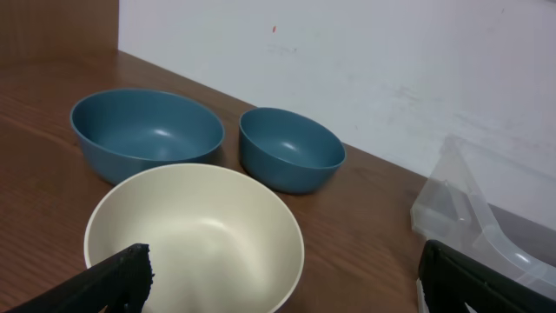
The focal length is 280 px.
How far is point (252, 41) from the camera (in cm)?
56.6
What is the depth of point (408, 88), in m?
0.53
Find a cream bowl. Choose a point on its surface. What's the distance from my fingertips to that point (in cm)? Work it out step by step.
Where the fingertips would meet: at (277, 257), depth ≈ 9.5 cm
Cream bowl: at (195, 227), depth ≈ 29.4 cm
Ahead = object depth - fingertip depth = 29.4 - 9.5 = 19.9 cm
Right of the fingertips ≈ -8.7 cm
Down from the fingertips ≈ 3.9 cm
Total distance = √(ahead² + right² + down²) = √(19.9² + (-8.7)² + 3.9²) = 22.1 cm
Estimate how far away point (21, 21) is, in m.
0.46
